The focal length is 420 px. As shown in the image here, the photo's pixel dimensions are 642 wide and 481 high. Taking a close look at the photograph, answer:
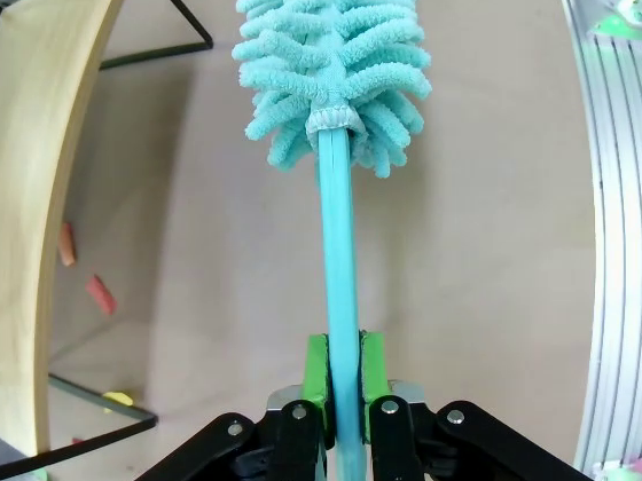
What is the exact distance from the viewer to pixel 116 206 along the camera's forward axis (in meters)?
0.414

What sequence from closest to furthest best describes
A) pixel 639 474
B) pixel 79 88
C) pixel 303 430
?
pixel 303 430, pixel 79 88, pixel 639 474

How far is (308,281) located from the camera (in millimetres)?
354

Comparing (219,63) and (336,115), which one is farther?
(219,63)

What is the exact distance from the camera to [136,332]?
0.386 metres

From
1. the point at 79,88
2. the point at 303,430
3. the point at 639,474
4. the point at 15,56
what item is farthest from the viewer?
the point at 639,474

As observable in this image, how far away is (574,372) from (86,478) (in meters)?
0.523

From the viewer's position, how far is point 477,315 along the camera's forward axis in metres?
0.319

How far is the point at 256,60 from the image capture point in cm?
12.7

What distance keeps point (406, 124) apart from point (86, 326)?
41.3 cm

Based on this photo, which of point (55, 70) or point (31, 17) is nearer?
point (55, 70)

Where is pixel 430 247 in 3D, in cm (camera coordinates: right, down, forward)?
(9.0, 0.6, 33.6)

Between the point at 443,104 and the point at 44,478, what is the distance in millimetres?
641

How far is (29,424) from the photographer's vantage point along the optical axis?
216 millimetres

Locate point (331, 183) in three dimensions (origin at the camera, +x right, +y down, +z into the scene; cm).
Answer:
(0.3, -1.7, 12.3)

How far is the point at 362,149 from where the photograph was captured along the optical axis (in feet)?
0.446

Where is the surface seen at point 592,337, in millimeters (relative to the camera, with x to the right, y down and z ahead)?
(228, 82, 293)

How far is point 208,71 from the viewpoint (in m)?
0.414

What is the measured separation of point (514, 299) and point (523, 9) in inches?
11.49

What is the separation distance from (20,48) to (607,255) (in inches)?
26.39

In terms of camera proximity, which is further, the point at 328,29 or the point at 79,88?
the point at 79,88

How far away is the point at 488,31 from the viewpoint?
351mm

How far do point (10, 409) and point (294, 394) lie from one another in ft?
0.825
